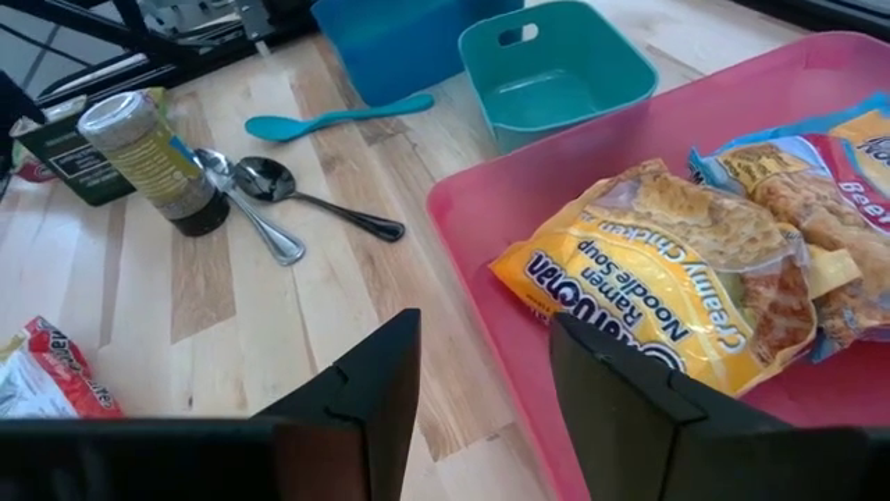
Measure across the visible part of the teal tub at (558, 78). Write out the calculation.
True size ~ 12.7 cm
Edge pixels: (476, 93), (623, 37)
Apparent size = sqrt((623 - 476)**2 + (93 - 37)**2) = 157 px
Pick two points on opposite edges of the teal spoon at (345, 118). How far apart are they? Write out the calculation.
True size ~ 17.0 cm
Edge pixels: (248, 131), (430, 107)
Apparent size = sqrt((430 - 248)**2 + (131 - 107)**2) = 184 px
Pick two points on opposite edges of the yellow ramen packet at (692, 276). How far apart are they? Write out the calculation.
True size ~ 12.7 cm
Edge pixels: (552, 217), (813, 327)
Apparent size = sqrt((813 - 552)**2 + (327 - 217)**2) = 283 px
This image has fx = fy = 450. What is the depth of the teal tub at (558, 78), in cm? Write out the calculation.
Distance from the camera = focal length * true size / apparent size = 450 * 12.7 / 157 = 36.4 cm
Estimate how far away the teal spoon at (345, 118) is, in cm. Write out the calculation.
Distance from the camera = focal length * true size / apparent size = 450 * 17.0 / 184 = 41.6 cm
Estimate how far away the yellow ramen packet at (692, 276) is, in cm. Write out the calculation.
Distance from the camera = focal length * true size / apparent size = 450 * 12.7 / 283 = 20.2 cm
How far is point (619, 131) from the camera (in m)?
0.256
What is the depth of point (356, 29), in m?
0.481
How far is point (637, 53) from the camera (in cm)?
28.4
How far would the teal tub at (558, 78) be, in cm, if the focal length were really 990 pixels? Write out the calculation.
Distance from the camera = focal length * true size / apparent size = 990 * 12.7 / 157 = 80.1 cm
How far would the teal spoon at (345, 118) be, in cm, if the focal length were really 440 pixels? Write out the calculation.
Distance from the camera = focal length * true size / apparent size = 440 * 17.0 / 184 = 40.7 cm
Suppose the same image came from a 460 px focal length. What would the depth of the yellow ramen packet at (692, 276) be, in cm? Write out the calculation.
Distance from the camera = focal length * true size / apparent size = 460 * 12.7 / 283 = 20.6 cm
